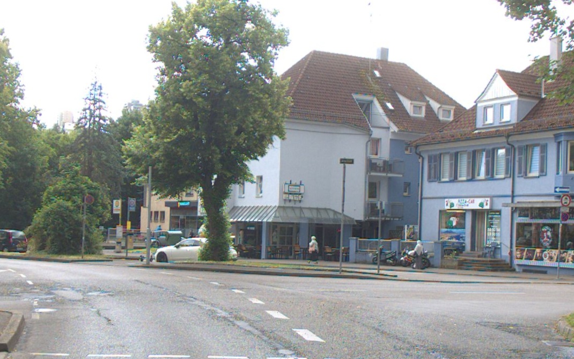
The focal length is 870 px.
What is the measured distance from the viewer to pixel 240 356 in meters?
10.4

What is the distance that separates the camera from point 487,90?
5079cm

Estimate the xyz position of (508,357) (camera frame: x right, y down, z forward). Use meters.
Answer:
(2.90, 2.23, 11.30)

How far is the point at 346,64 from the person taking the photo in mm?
64666

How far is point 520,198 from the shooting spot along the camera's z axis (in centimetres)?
4744

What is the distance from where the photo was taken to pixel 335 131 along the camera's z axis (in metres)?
58.5

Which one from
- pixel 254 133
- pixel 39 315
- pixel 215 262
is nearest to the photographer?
pixel 39 315

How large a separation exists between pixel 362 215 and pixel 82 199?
21.4 metres

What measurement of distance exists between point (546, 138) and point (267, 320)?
34526 millimetres

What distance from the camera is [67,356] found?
392 inches

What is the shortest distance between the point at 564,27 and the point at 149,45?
75.2 ft

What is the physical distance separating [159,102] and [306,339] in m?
24.5

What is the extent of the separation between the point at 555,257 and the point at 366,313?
30638 mm

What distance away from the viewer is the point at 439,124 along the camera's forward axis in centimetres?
6320

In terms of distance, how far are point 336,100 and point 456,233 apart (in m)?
13.6

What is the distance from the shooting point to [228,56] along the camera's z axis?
34.3 m

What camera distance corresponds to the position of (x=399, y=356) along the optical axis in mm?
10823

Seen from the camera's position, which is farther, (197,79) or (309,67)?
(309,67)

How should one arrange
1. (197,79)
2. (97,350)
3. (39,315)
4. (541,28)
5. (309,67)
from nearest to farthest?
1. (97,350)
2. (39,315)
3. (541,28)
4. (197,79)
5. (309,67)

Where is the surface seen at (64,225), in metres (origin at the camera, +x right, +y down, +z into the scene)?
(-10.99, 2.15, 42.62)

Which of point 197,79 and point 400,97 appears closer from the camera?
point 197,79

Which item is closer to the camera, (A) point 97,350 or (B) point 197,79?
(A) point 97,350

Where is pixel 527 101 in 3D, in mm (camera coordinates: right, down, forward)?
(13419, -4126, 48845)
